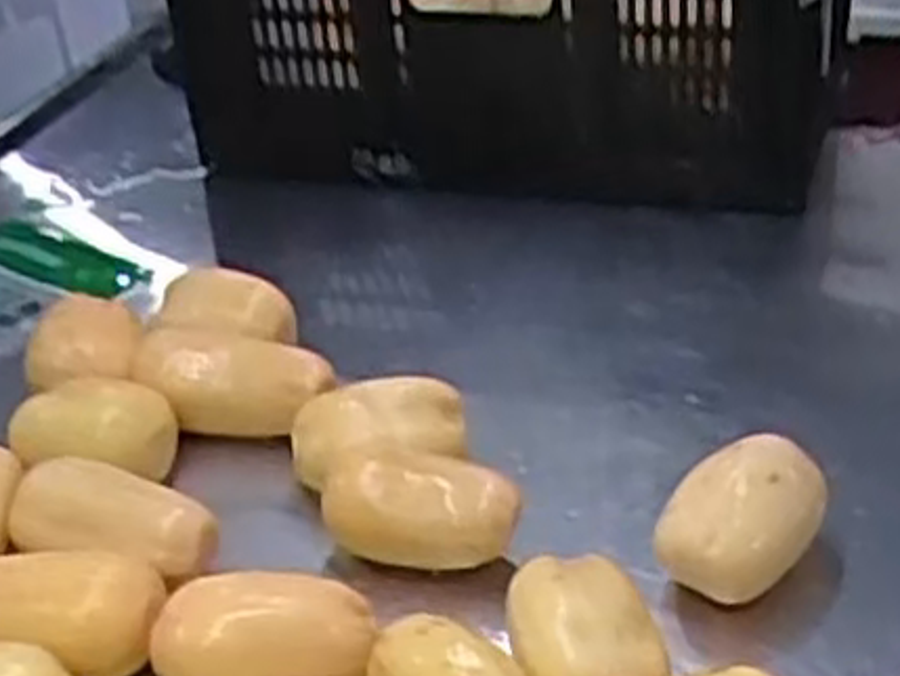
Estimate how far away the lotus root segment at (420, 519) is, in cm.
91.6
